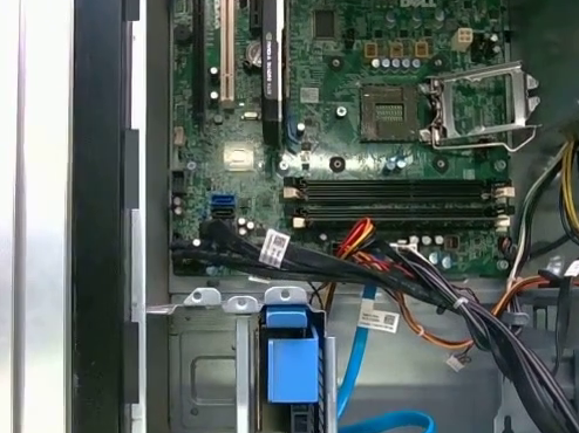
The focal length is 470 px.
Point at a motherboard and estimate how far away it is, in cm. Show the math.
Location: (307, 104)
Endpoints: (172, 135), (497, 135)
Span in the image = 497 - 172 = 325 px
True span ≈ 23.0 cm
Distance from the camera = focal length * true span / span in the image = 470 * 23.0 / 325 = 33.3 cm
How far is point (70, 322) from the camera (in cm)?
17.6
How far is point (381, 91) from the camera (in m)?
0.337
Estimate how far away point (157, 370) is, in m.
0.305
